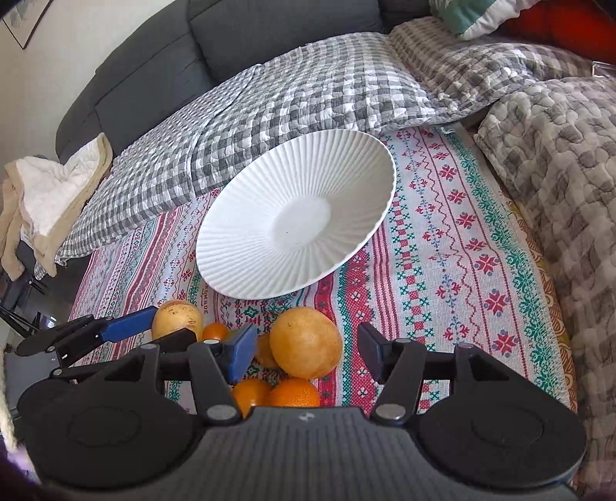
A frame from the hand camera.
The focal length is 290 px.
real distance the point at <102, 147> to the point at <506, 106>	133.8cm.
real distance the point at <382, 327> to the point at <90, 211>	81.8cm.
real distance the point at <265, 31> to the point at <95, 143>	86.6cm.
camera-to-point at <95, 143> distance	91.5cm.
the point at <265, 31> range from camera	59.9cm.
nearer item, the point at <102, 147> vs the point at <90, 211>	The point at <90, 211>.
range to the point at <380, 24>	54.2cm.
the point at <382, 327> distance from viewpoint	19.8cm.
